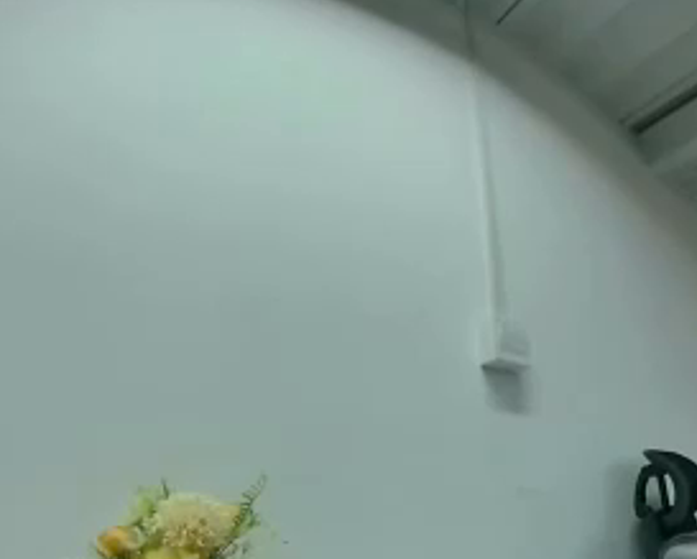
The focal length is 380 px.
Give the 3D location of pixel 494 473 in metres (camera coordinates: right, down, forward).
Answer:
(0.231, 0.306, 0.533)

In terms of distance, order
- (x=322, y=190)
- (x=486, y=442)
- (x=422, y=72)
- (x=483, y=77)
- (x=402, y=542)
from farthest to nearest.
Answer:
(x=483, y=77) > (x=422, y=72) > (x=322, y=190) > (x=486, y=442) > (x=402, y=542)

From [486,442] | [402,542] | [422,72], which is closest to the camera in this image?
[402,542]

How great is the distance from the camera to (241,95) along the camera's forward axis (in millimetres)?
705

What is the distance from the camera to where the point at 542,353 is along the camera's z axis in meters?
0.693

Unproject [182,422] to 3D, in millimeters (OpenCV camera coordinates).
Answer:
(-203, 156, 435)

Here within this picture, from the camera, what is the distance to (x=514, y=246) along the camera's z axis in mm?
798

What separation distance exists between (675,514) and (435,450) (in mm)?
480

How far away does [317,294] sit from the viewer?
576 mm

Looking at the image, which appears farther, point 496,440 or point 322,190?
point 322,190

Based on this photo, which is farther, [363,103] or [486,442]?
[363,103]

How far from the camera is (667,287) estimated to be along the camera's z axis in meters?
1.086

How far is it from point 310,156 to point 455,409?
486mm

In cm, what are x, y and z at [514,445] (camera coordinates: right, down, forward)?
(28.1, 27.4, 57.2)

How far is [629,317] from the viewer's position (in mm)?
892

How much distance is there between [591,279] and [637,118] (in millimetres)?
1222

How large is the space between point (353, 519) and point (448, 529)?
0.154 meters

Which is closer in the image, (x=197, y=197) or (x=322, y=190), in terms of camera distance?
(x=197, y=197)

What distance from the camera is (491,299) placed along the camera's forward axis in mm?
698

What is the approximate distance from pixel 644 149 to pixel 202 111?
1824 millimetres

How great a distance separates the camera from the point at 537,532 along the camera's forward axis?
1.661 ft

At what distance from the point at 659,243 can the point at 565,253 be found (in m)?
0.699

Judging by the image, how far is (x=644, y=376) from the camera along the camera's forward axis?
0.816 meters
